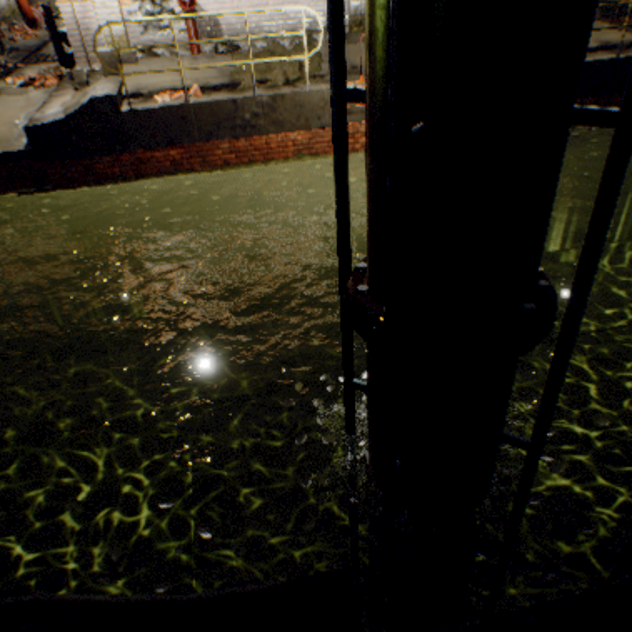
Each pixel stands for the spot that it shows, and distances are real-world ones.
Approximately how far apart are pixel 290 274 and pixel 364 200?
234 cm

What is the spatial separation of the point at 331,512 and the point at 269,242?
6050 mm

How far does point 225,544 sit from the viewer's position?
8.25 meters

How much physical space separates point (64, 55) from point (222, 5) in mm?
4196

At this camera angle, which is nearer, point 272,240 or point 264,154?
point 264,154

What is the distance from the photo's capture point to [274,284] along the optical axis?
12.6m

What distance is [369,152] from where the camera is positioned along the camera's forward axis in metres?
2.85

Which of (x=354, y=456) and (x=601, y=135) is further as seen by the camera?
(x=601, y=135)

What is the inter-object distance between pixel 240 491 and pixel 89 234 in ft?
19.8

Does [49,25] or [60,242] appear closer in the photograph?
[60,242]

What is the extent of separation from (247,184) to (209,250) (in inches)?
65.6

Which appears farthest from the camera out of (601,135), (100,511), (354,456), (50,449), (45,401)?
(601,135)

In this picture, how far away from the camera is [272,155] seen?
11.1 metres

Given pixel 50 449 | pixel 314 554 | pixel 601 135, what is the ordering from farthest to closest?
pixel 601 135, pixel 50 449, pixel 314 554

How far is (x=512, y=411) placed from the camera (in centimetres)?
1054

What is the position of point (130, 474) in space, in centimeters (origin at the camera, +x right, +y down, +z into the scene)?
(-345, 301, 981)

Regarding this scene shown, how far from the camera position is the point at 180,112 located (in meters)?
10.3

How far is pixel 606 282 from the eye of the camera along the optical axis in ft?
43.7

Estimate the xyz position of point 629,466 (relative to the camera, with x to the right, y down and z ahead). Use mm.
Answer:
(5645, 2727, 9163)

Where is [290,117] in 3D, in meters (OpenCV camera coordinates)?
(-0.46, -3.71, 10.77)

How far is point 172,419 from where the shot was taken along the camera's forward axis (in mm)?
10774

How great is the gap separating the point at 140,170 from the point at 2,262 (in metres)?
3.53

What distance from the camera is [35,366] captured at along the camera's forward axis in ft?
38.5
